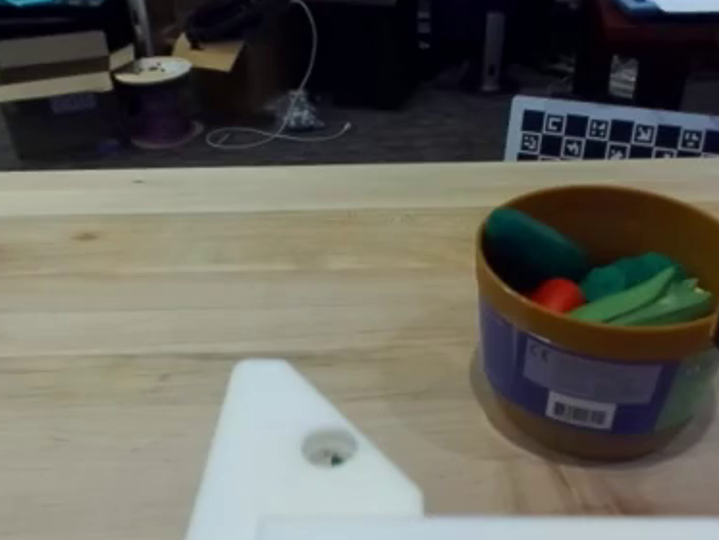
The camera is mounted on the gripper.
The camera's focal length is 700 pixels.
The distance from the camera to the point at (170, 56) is 334.9 cm.
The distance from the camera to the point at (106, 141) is 316.6 cm.
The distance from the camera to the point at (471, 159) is 290.8 cm.
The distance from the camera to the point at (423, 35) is 355.3 cm.
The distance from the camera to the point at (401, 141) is 306.2 cm.
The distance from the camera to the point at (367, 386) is 42.0 cm.
